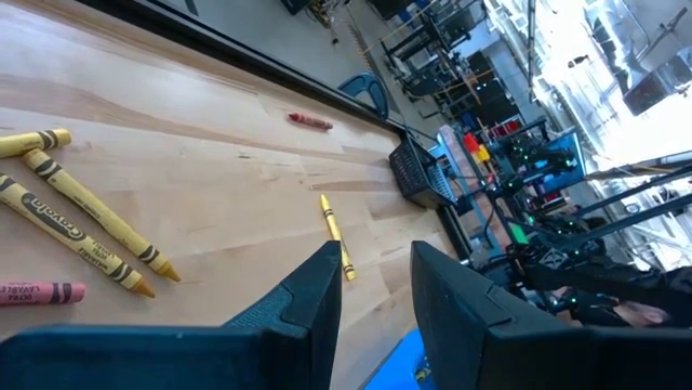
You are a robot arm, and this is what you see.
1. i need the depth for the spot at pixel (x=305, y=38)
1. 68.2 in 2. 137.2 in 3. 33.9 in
2
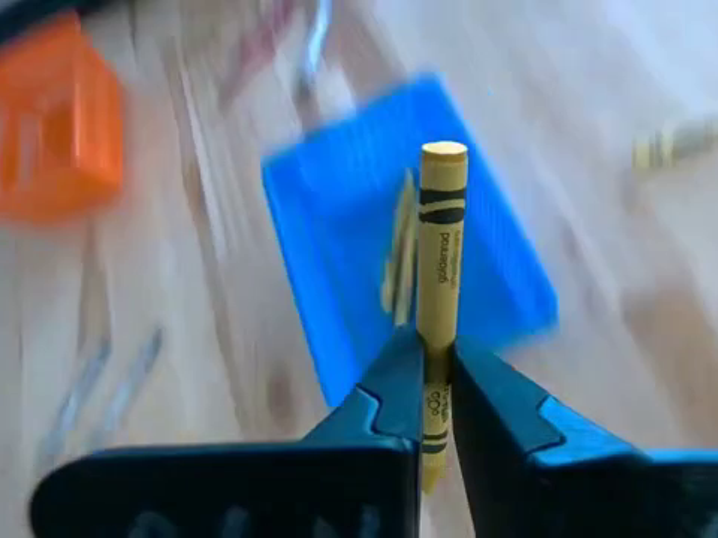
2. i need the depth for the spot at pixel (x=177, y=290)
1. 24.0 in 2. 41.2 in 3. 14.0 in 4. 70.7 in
3
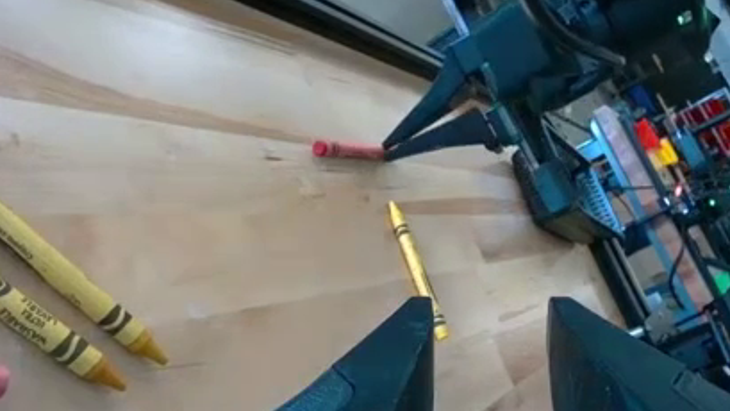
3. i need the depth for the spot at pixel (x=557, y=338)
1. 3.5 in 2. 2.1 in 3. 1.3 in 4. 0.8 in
1
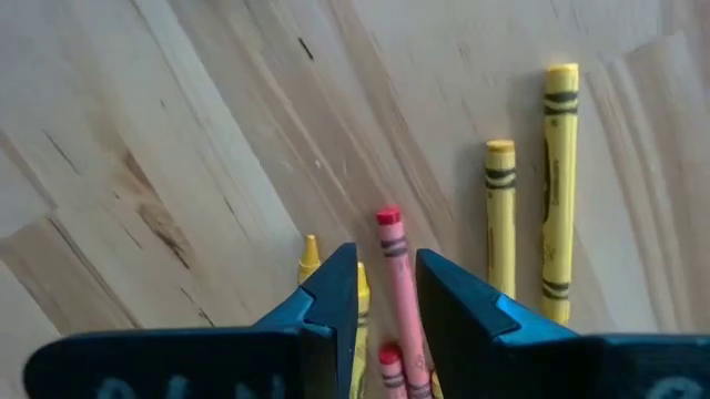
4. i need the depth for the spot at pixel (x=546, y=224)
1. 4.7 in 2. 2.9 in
1
